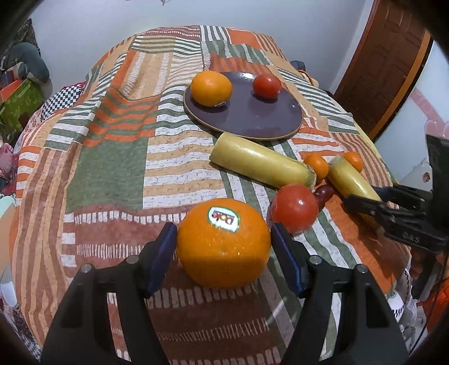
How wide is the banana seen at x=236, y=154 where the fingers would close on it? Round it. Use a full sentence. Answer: The banana seen at x=236, y=154 is roughly 0.03m across.
